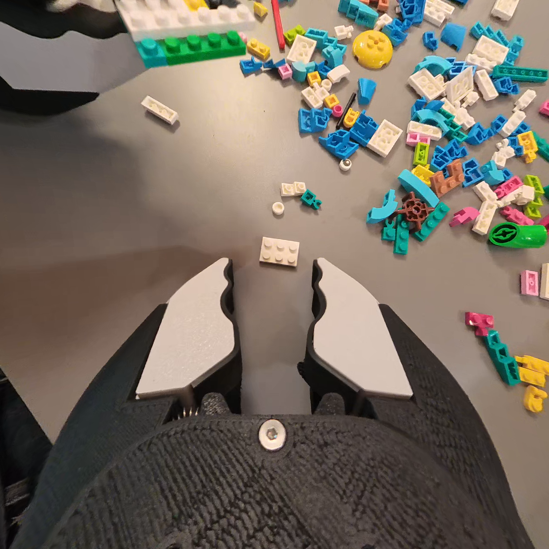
[request] Which one is less deep in the scene, pixel <43, 423> or pixel <97, 169>?
[reply] pixel <43, 423>
[request] Pixel <171, 134> is how far from the camera, in mm? Just the number.
[reply] 160
[request] Estimate the camera's range to pixel <463, 274>. Answer in mm. Just the number.
[reply] 157
[request] Tell me the distance from the viewpoint to pixel <141, 272>. Answer in mm. Just the number.
[reply] 144
[request] What depth would a depth sensor at the camera report for pixel <162, 240>, in mm? Just the number.
[reply] 148
[request] How far apart, point to point, are pixel <489, 307> and pixel <463, 274>, in mm? Just the number.
[reply] 27
